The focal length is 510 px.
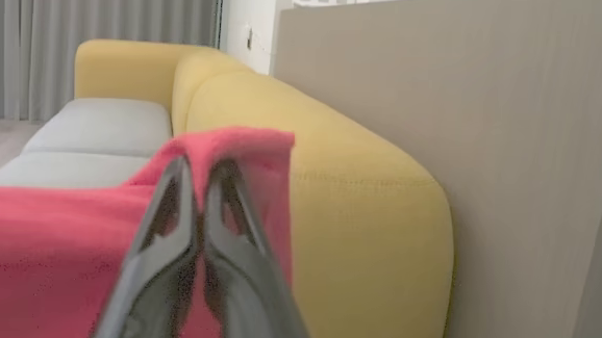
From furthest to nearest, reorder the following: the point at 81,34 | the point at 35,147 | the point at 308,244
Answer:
the point at 81,34
the point at 35,147
the point at 308,244

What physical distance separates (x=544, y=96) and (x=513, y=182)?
107 millimetres

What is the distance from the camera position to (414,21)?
89.1cm

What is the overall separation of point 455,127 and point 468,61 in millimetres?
92

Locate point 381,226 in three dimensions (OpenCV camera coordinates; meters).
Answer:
(0.095, 0.069, 0.665)

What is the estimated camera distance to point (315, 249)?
64.9 cm

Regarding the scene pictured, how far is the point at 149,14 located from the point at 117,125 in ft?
5.871

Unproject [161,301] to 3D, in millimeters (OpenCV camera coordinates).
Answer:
(-20, 19, 72)

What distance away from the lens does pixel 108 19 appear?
351.9 cm

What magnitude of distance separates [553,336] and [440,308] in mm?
148

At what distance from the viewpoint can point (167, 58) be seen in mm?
2825

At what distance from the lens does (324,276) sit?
25.96 inches

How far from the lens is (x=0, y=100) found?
344.6cm

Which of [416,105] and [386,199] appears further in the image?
[416,105]

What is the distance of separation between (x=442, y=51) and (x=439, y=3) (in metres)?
0.079

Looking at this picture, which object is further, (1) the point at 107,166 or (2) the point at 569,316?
(1) the point at 107,166

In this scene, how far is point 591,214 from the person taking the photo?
1.793 feet

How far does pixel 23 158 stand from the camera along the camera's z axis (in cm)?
149.2

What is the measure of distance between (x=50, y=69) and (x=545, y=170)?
3.643m

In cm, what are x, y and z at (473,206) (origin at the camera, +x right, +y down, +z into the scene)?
(21.8, 4.7, 72.7)

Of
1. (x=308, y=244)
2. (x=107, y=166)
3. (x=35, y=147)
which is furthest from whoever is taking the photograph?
(x=35, y=147)

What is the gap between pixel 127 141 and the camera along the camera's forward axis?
1.846 m

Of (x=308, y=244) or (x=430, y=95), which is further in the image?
(x=430, y=95)
